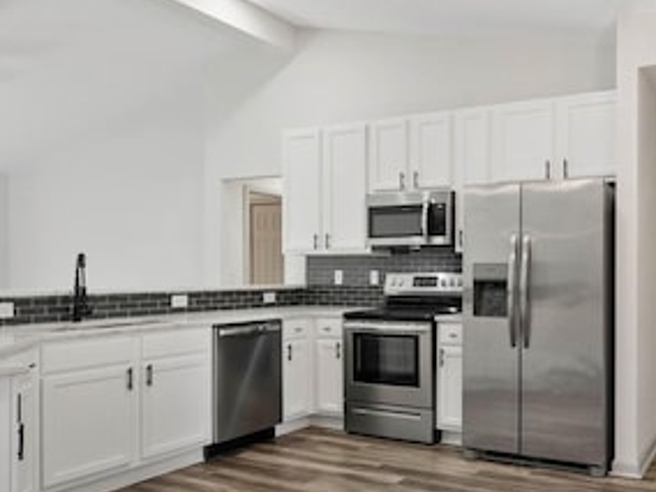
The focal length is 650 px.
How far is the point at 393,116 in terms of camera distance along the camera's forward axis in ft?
17.6

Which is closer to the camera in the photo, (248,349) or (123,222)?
(248,349)

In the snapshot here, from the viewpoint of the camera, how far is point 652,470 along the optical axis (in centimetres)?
362

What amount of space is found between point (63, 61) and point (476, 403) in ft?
15.9

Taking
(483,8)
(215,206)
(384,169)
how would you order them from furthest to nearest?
(215,206)
(384,169)
(483,8)

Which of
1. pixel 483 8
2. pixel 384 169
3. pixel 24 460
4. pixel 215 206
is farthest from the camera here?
pixel 215 206

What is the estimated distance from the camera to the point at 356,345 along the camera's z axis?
4878 millimetres

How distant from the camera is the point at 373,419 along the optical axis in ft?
15.6

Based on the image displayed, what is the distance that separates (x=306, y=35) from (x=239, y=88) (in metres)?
0.89

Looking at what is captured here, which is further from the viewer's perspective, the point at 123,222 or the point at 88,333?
the point at 123,222

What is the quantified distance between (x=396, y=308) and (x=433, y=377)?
0.82 meters

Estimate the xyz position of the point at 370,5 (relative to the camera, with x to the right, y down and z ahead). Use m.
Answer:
(0.34, -1.65, 4.63)

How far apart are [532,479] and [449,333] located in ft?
3.83

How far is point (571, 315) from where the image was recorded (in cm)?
369

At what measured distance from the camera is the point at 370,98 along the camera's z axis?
18.4 ft

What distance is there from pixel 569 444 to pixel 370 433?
1591 millimetres

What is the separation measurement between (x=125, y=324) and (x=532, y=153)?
2.75 meters

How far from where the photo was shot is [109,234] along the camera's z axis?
7.91 meters

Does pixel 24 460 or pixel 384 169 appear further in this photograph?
pixel 384 169

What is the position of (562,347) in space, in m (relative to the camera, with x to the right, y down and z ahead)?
(1.42, 0.62, 3.72)

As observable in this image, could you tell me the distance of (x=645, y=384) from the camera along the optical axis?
3.68 meters

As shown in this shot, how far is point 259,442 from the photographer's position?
4.84 meters

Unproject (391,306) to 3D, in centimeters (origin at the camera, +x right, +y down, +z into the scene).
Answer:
(54, 49, 521)
